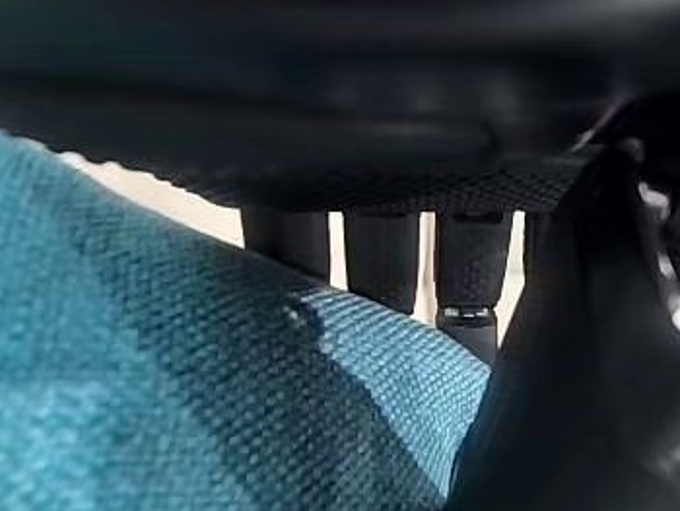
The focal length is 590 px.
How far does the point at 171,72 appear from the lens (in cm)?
6.3

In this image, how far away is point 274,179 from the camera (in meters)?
0.084

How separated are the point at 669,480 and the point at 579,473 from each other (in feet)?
0.033

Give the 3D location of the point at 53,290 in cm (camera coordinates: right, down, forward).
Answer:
(-4.2, 0.5, 9.7)

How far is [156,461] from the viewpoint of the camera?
0.284ft

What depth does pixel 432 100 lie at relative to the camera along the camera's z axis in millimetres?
60

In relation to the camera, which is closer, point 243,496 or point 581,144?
point 581,144

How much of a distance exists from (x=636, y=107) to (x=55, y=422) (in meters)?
0.084

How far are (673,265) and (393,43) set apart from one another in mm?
38

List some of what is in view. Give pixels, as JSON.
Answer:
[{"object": "blue cloth", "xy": [51, 465]}]

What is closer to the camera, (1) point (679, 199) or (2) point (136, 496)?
(1) point (679, 199)

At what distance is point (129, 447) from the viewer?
0.087 m

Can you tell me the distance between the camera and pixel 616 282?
59 millimetres

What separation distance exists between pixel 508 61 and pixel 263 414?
2.37 inches

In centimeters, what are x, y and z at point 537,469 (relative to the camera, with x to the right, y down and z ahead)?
(2.4, 2.6, 6.8)

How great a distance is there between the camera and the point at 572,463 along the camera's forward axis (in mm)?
63

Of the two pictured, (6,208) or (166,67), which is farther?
(6,208)

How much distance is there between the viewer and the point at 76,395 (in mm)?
90
